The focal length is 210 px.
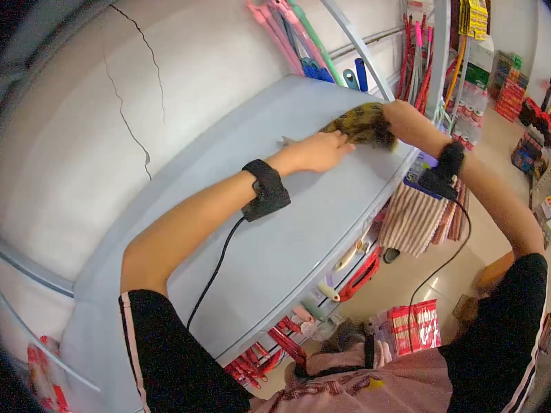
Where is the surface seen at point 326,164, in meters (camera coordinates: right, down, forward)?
(0.070, -0.058, 0.282)

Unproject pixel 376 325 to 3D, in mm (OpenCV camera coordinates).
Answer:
(488, 595, 839)

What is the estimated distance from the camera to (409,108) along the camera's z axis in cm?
25.0

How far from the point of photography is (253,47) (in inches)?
20.89

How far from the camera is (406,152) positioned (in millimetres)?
331

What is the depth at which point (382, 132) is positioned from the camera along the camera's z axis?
33.9 centimetres

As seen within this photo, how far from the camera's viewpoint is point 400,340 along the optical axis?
66.3cm

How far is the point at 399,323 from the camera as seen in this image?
0.723m

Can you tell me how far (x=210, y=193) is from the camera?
0.229 metres

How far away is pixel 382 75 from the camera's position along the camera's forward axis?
104.1cm

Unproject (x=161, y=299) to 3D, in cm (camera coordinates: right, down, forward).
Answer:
(-12.2, 9.8, 18.4)

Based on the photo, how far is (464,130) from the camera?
1.249 metres
